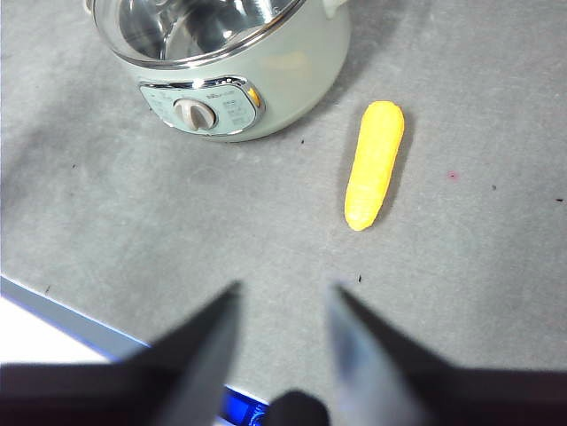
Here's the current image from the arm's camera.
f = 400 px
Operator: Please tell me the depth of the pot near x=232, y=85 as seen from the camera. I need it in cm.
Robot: 35.0 centimeters
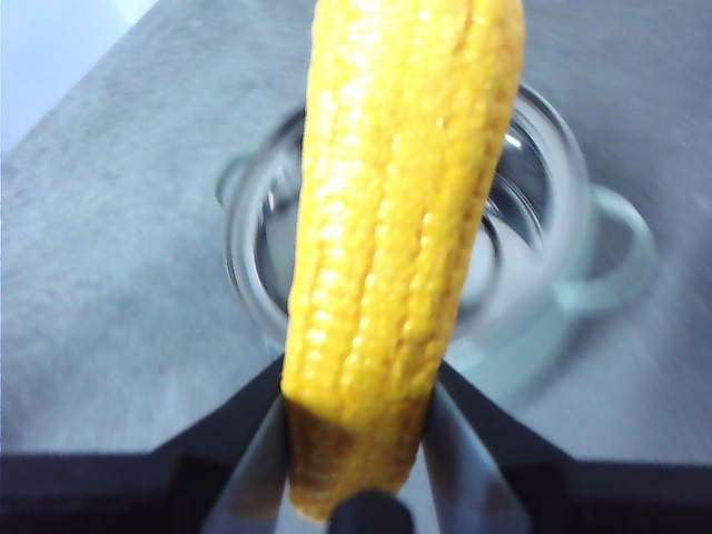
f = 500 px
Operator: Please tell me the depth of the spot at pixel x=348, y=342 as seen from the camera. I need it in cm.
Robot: 9.3 centimeters
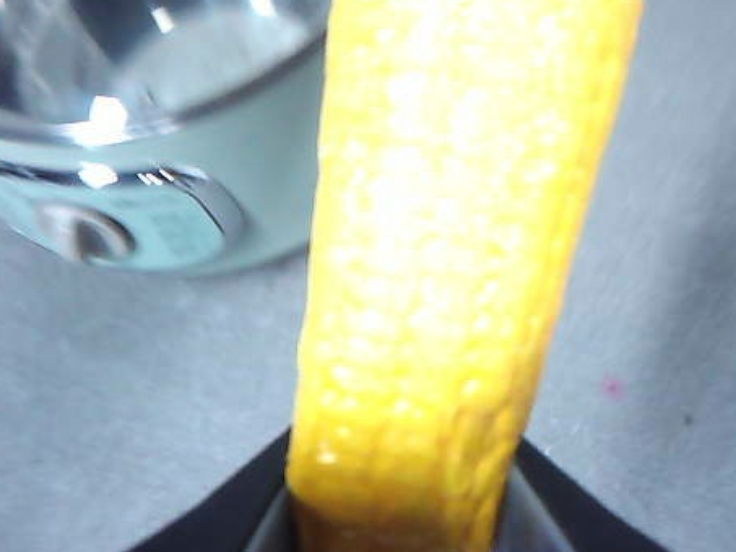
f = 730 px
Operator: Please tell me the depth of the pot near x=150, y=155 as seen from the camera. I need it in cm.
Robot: 28.2 centimeters
